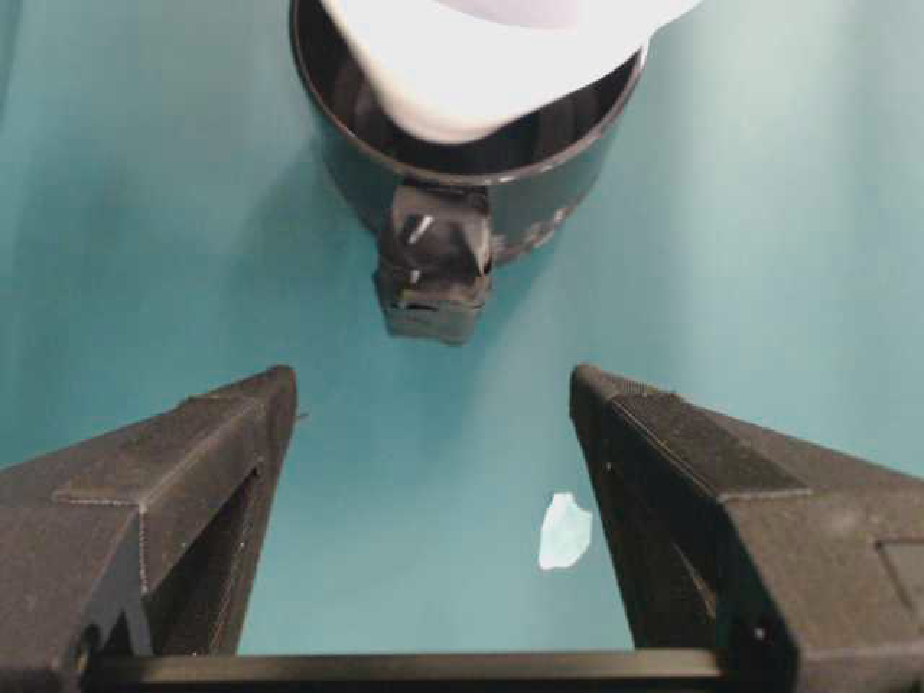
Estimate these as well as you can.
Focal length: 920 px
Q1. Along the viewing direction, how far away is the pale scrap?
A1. approximately 21.5 cm

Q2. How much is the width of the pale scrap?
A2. approximately 1.3 cm

